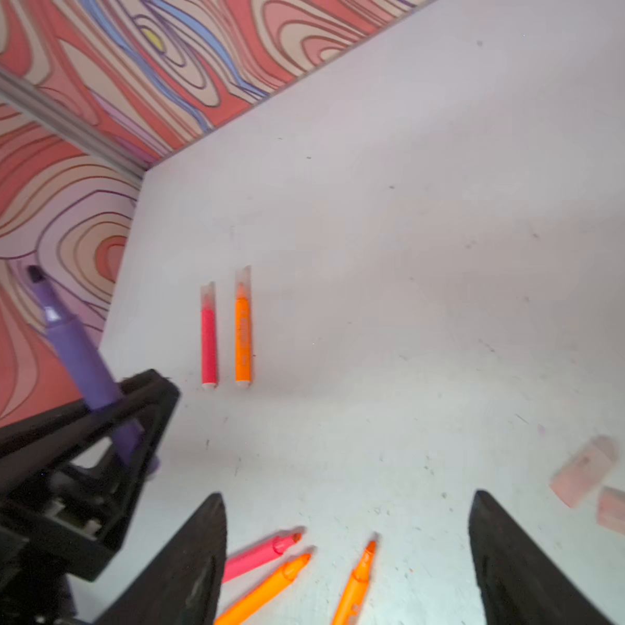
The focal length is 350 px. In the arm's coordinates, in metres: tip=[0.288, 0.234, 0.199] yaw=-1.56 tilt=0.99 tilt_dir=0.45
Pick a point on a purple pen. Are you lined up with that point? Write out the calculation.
Purple pen: at (78, 354)
Spot straight below the gripper: (486, 482)
Offset right in the picture ~ -0.133 m
Offset up in the picture ~ 0.057 m
Picture right, in the arm's axes = (cos(yaw), sin(yaw)) = (cos(-1.56), sin(-1.56)) = (0.011, -1.000)
Picture up, in the arm's axes = (-sin(yaw), cos(yaw)) = (1.000, 0.011)
Move = offset right * picture right + offset up * picture up = -0.133 * (0.011, -1.000) + 0.057 * (1.000, 0.011) = (0.056, 0.134) m
Target = tip + move = (0.288, 0.234) + (0.056, 0.134) = (0.344, 0.368) m
Distance to move = sqrt(0.056**2 + 0.134**2) = 0.145 m
Lined up (within 0.02 m)? 0.145 >= 0.02, so no
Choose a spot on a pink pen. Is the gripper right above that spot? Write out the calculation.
Pink pen: at (270, 550)
Spot straight below the gripper: (486, 482)
Offset right in the picture ~ -0.185 m
Offset up in the picture ~ -0.052 m
Picture right, in the arm's axes = (cos(yaw), sin(yaw)) = (cos(-1.56), sin(-1.56)) = (0.011, -1.000)
Picture up, in the arm's axes = (-sin(yaw), cos(yaw)) = (1.000, 0.011)
Move = offset right * picture right + offset up * picture up = -0.185 * (0.011, -1.000) + (-0.052) * (1.000, 0.011) = (-0.054, 0.184) m
Target = tip + move = (0.288, 0.234) + (-0.054, 0.184) = (0.234, 0.418) m
Distance to move = sqrt((-0.054)**2 + 0.184**2) = 0.192 m
Lined up (within 0.02 m)? 0.192 >= 0.02, so no
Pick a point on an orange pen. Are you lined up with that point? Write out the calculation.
Orange pen: at (360, 578)
Spot straight below the gripper: (486, 482)
Offset right in the picture ~ -0.099 m
Offset up in the picture ~ -0.062 m
Picture right, in the arm's axes = (cos(yaw), sin(yaw)) = (cos(-1.56), sin(-1.56)) = (0.011, -1.000)
Picture up, in the arm's axes = (-sin(yaw), cos(yaw)) = (1.000, 0.011)
Move = offset right * picture right + offset up * picture up = -0.099 * (0.011, -1.000) + (-0.062) * (1.000, 0.011) = (-0.063, 0.098) m
Target = tip + move = (0.288, 0.234) + (-0.063, 0.098) = (0.225, 0.332) m
Distance to move = sqrt((-0.063)**2 + 0.098**2) = 0.117 m
Lined up (within 0.02 m)? 0.117 >= 0.02, so no
